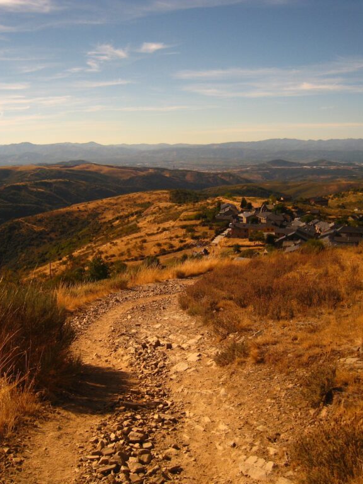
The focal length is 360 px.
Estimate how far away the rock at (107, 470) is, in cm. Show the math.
Edge pixels: (98, 472), (116, 464)
True size ≈ 18.0 cm
Size in the image = √((116 - 98)² + (472 - 464)²) = 20 px
Depth = focal length · true size / size in the image = 360 · 18.0 / 20 = 324.0 cm
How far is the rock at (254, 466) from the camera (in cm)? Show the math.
Edge pixels: (241, 463), (272, 473)
True size ≈ 29.0 cm
Size in the image = √((272 - 241)² + (473 - 463)²) = 33 px
Depth = focal length · true size / size in the image = 360 · 29.0 / 33 = 316.4 cm
